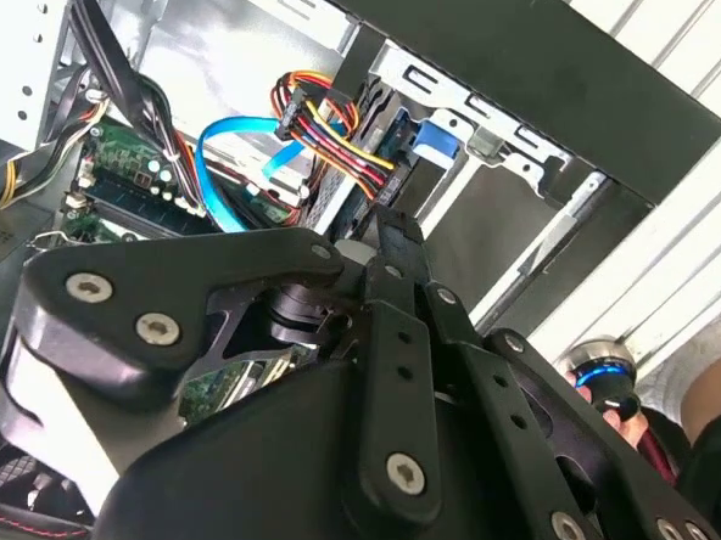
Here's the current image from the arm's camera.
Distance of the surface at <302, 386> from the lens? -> ~0.078 m.
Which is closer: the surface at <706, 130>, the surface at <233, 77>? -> The surface at <706, 130>.
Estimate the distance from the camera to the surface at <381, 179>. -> ~0.195 m.
